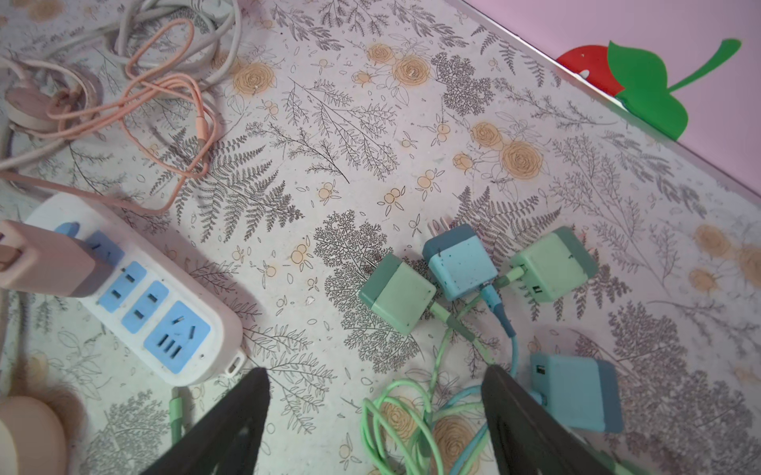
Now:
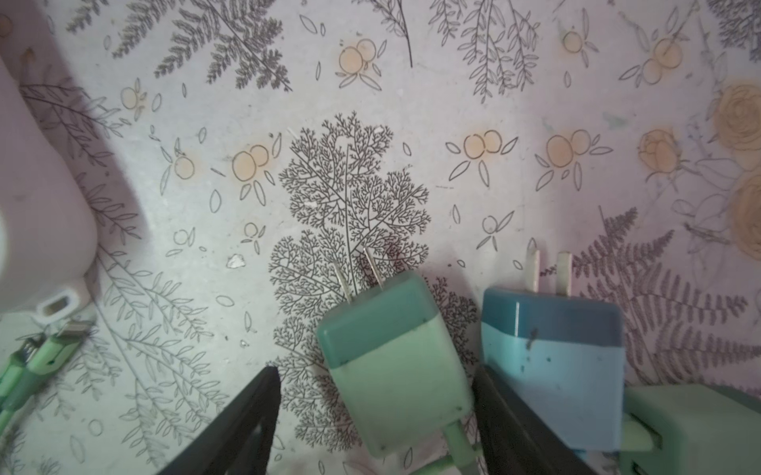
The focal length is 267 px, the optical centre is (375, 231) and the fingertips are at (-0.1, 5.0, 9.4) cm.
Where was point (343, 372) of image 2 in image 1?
[377, 303]
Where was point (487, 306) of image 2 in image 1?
[424, 253]
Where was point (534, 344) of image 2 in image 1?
[441, 253]
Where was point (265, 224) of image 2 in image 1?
[316, 276]
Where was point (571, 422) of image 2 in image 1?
[472, 273]
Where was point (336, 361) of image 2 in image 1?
[372, 301]
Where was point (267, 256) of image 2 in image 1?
[323, 290]
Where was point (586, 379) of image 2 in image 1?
[468, 254]
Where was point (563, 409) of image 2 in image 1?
[466, 270]
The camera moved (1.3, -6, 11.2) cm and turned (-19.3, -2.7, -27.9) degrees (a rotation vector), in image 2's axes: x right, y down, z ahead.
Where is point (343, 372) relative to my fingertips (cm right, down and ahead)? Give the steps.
In image 1: (377, 303)
Lens distortion: small
With the camera's turn undone = (377, 303) rotated by (19.3, 2.7, 27.9) degrees = (377, 211)
Parallax in y = 211 - 372 = -161 px
Pixels from centre = 211 - 231 = -20 px
Depth = (focal length · move down - pixels from centre · move ahead) / parallax = (267 · (-6) - (-20) · 11.2) / (-161) = (-1602 - (-224)) / (-161) = -1378 / (-161) = 8.6 cm
Right of the camera ≈ -1.0 cm
Down from the camera ≈ 4.3 cm
Offset = (right, down, depth) - fingertips = (-1.0, 4.3, 8.6) - (-0.1, 5.0, 9.4) = (-0.9, -0.7, -0.8) cm
Would closing now pinch that exact spot? maybe
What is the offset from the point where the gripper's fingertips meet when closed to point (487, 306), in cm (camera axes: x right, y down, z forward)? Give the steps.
In image 1: (424, 253)
Lens distortion: small
With the camera's turn undone = (424, 253) rotated by (19.3, 2.7, 27.9) degrees = (443, 189)
Parallax in y = 189 - 306 = -117 px
Pixels from centre = 189 - 231 = -42 px
Depth = (focal length · move down - pixels from centre · move ahead) / parallax = (267 · (-6) - (-42) · 11.2) / (-117) = (-1602 - (-470.4)) / (-117) = -1131.6 / (-117) = 9.7 cm
Right of the camera ≈ 4.1 cm
Down from the camera ≈ 2.5 cm
Offset = (right, down, depth) - fingertips = (4.1, 2.5, 9.7) - (-0.1, 5.0, 9.4) = (4.2, -2.5, 0.3) cm
Would closing now pinch that exact spot? no
